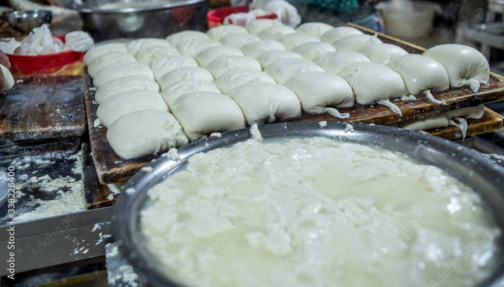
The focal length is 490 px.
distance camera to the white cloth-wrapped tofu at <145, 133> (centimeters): 76.9
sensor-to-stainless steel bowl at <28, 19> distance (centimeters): 138.2
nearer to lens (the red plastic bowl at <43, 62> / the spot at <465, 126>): spot at <465, 126>
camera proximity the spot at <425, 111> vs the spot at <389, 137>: spot at <389, 137>
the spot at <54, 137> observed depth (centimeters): 91.9
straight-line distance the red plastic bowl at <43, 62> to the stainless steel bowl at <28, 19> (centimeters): 31.4
